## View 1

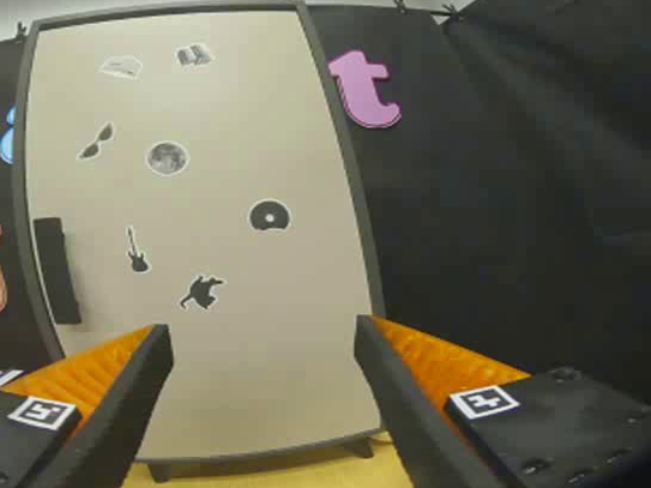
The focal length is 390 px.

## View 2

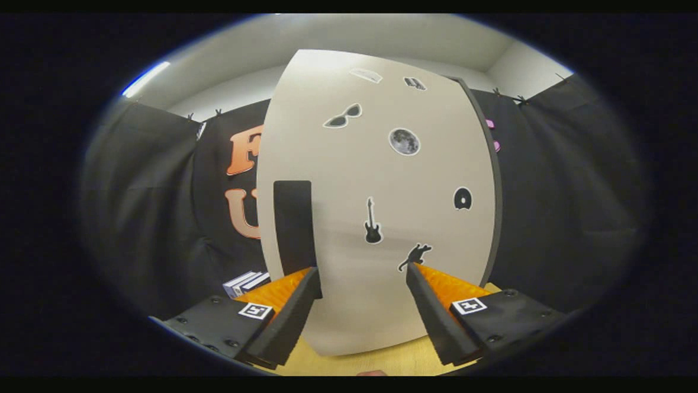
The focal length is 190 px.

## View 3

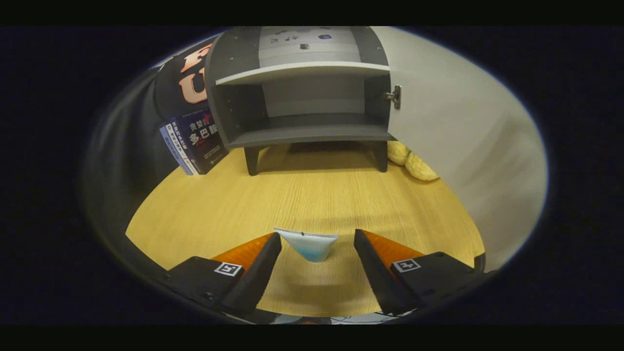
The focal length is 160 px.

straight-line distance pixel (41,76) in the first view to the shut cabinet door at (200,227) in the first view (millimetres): 303
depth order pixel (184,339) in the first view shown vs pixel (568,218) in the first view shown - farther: pixel (568,218) in the first view shown
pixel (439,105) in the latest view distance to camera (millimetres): 132
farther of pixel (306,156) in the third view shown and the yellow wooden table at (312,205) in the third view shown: pixel (306,156) in the third view shown
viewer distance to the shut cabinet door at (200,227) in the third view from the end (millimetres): 400
